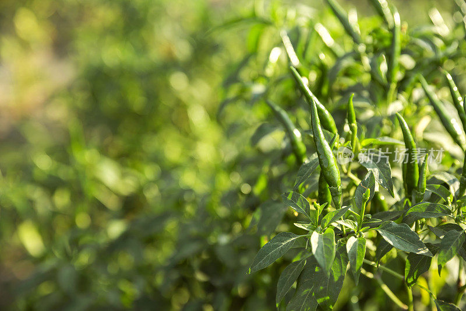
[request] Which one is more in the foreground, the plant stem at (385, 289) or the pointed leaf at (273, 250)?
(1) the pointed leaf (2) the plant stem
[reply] (1)
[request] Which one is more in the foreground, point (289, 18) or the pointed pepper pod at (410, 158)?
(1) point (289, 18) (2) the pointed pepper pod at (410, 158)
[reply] (2)
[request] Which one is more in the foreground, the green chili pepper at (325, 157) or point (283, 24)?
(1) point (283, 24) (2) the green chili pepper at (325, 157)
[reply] (2)
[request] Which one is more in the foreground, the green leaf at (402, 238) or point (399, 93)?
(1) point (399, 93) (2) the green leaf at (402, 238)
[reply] (2)
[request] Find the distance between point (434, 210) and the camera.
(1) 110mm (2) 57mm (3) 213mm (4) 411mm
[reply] (4)
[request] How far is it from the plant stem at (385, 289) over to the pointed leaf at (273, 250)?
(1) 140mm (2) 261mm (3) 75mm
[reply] (1)
